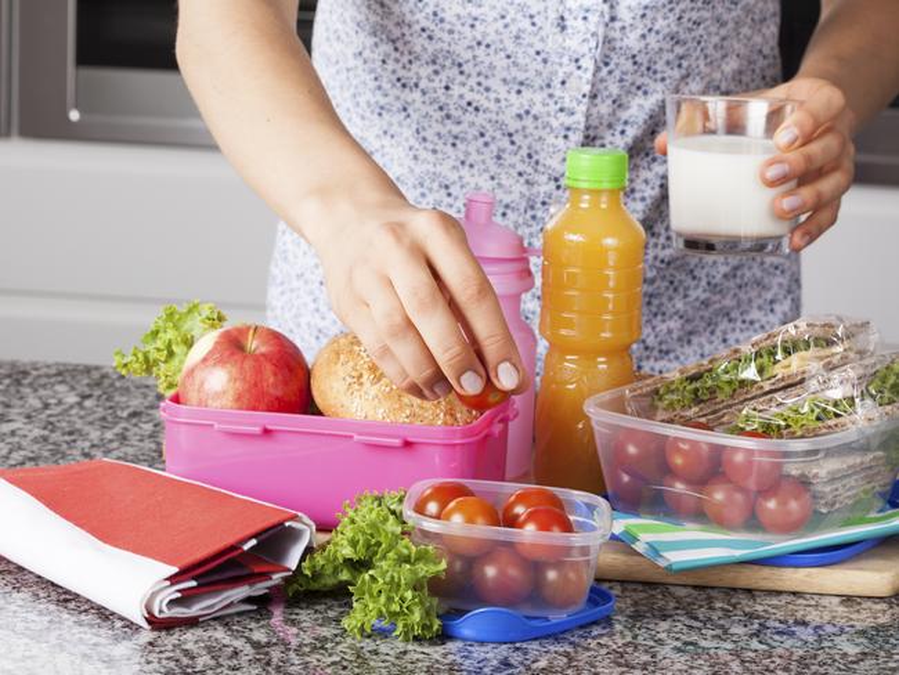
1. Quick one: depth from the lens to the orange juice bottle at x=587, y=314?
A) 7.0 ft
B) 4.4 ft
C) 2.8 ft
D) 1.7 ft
B)
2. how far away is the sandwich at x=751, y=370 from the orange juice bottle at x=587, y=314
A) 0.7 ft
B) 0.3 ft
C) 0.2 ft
B)
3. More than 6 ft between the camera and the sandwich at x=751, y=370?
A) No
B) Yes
A)
